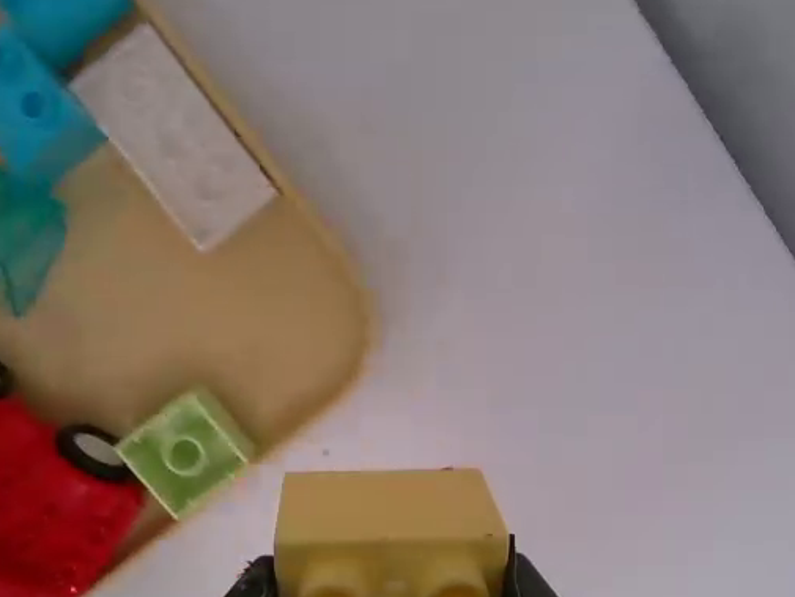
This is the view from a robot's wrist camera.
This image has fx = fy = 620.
(1) Can you tell whether the white block at (137, 92) is broader than 6cm?
a. No
b. Yes
Solution: a
(2) Along whichever side is longest, how long is the white block at (137, 92)?
a. 1cm
b. 7cm
c. 3cm
d. 14cm
Solution: b
(3) Give your best guess for how wide the light green block at (183, 451) is.
a. 4cm
b. 1cm
c. 2cm
Solution: a
